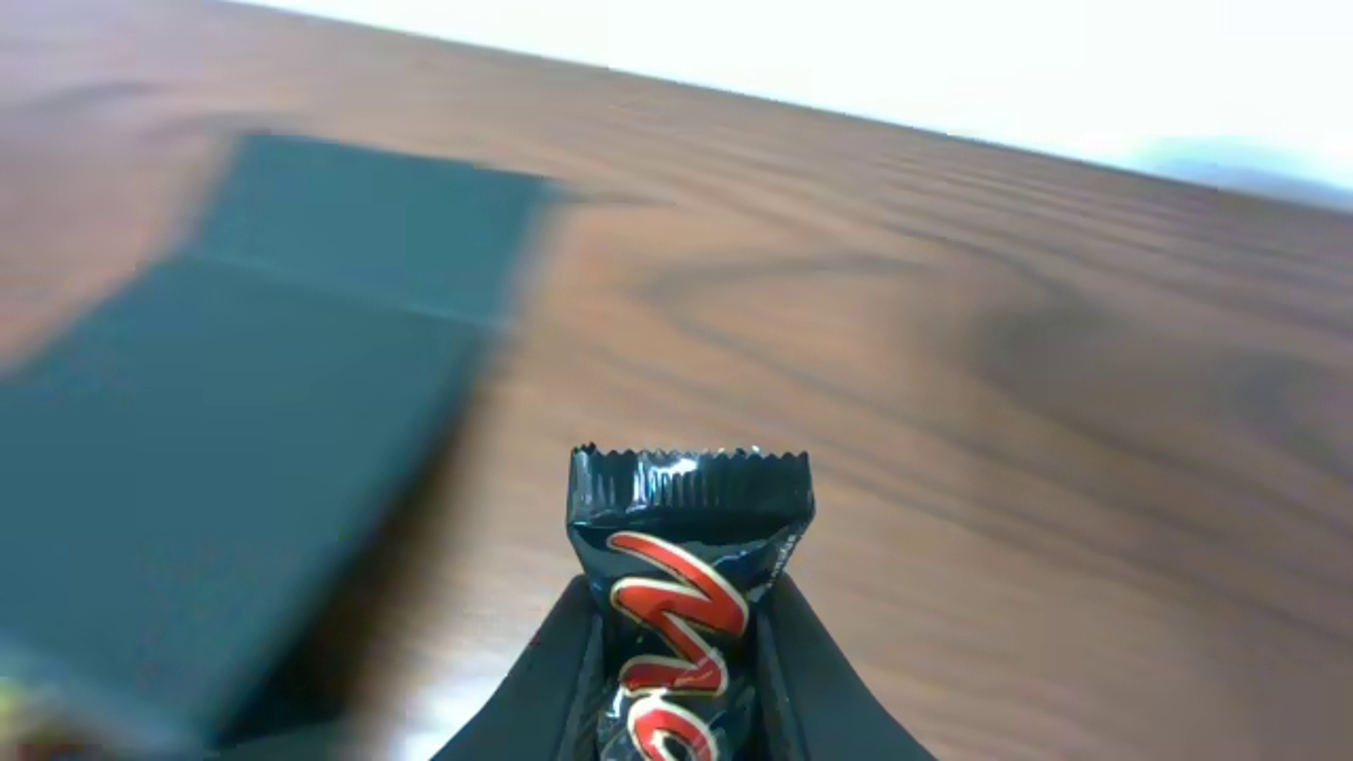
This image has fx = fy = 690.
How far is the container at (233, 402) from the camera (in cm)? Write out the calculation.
True size ≈ 26.2 cm
Edges: (63, 697), (363, 150)
Size in the image = sqrt((363 - 63)^2 + (697 - 150)^2) = 624 px
Distance from the camera = focal length * true size / size in the image = 690 * 26.2 / 624 = 29.0 cm
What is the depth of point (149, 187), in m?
0.378
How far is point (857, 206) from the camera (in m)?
0.293
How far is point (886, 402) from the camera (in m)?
0.266
